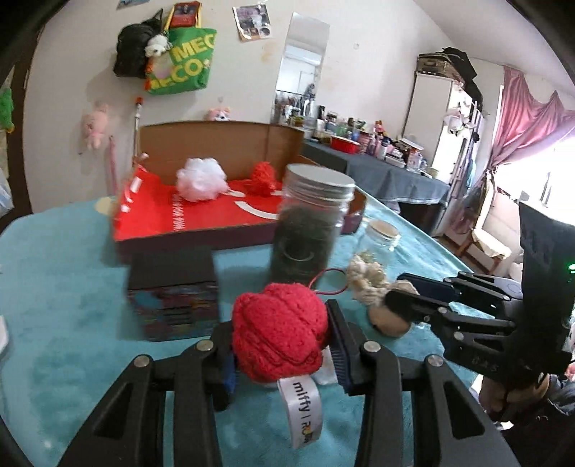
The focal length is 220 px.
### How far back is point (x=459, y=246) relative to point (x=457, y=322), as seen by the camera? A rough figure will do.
About 1.96 m

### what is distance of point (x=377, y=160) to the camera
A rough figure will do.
About 1.20 m

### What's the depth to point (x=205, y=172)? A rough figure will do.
About 0.35 m

